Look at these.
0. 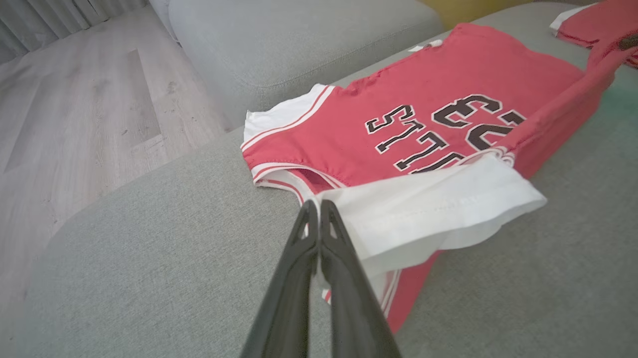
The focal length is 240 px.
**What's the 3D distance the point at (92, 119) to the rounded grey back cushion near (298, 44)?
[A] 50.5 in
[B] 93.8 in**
A

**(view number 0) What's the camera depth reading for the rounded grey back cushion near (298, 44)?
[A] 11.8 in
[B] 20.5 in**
B

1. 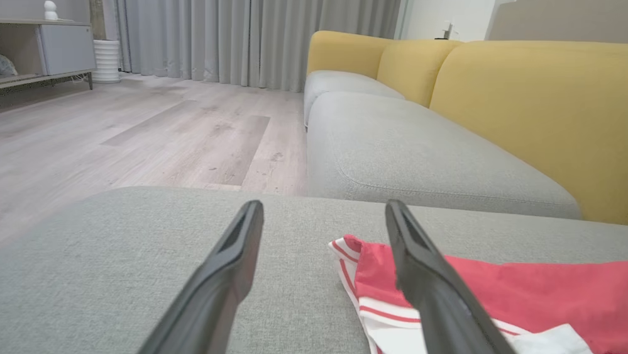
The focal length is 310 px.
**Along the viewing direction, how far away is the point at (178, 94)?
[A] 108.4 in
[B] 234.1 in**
A

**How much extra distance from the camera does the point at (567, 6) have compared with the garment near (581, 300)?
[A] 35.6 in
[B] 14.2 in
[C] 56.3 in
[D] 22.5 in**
A

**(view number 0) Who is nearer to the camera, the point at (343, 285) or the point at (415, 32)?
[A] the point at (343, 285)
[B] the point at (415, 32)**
A

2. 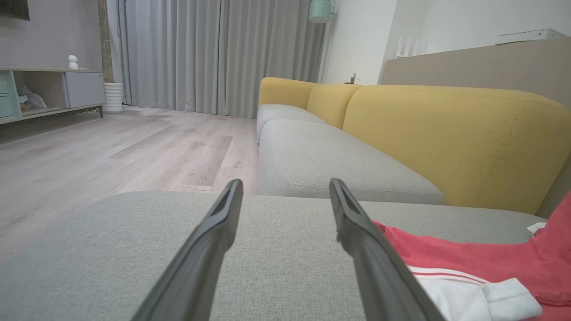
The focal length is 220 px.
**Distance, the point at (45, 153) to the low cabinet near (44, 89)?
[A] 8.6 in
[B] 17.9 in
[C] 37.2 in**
C

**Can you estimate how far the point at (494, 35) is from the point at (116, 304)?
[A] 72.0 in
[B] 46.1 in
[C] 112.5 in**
A

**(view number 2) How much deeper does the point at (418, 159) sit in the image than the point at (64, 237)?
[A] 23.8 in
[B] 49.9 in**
A

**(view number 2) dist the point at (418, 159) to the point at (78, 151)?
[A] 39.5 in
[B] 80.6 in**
B

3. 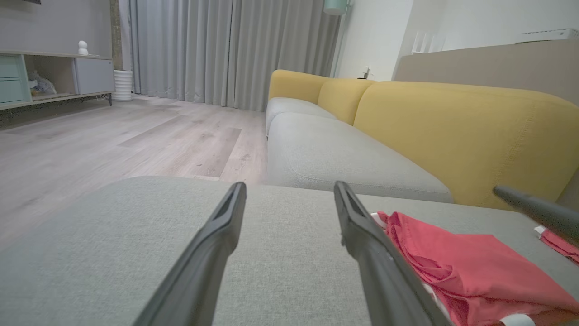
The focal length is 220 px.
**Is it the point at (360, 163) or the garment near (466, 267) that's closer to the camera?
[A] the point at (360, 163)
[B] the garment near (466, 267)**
B

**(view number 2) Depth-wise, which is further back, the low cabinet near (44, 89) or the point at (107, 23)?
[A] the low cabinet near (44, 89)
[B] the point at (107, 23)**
B

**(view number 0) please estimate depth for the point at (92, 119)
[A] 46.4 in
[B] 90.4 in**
A

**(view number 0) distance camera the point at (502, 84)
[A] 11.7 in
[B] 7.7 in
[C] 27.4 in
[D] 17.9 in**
A

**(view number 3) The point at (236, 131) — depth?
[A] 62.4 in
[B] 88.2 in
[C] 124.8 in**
B

